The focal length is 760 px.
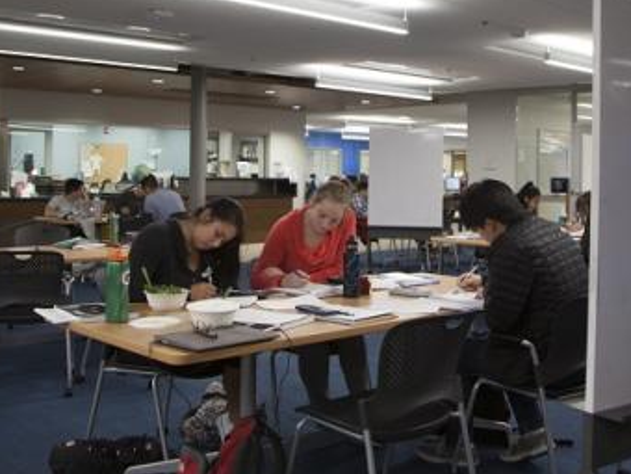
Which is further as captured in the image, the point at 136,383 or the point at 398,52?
the point at 398,52

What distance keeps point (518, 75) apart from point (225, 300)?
8529 millimetres

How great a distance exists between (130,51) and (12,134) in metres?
6.35

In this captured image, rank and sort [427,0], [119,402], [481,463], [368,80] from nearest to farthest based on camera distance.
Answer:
[481,463] → [119,402] → [427,0] → [368,80]

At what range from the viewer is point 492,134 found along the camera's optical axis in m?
12.7

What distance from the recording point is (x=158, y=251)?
3442mm

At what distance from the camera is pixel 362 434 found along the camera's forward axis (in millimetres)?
2548

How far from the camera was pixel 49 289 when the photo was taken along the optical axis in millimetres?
4742

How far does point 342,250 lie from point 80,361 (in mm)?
2015

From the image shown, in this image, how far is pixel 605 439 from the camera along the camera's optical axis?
1899 mm

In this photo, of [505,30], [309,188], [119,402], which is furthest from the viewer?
[309,188]

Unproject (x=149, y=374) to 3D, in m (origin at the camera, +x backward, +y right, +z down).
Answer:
(-3.25, -0.69, 0.57)

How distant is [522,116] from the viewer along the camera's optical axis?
12.5 metres

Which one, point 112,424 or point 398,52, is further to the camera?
point 398,52

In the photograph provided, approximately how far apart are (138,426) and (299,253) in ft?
3.97

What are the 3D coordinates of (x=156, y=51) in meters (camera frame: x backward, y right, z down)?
(-9.44, -1.99, -2.33)

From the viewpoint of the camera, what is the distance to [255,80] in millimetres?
11797

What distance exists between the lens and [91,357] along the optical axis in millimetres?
5402

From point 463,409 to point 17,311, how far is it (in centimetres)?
286

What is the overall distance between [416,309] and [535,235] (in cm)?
63

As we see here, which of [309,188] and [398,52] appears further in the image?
[309,188]

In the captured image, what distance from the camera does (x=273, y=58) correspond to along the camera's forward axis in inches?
385

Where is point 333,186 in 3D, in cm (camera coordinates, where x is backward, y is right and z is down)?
(-409, 10, -27)
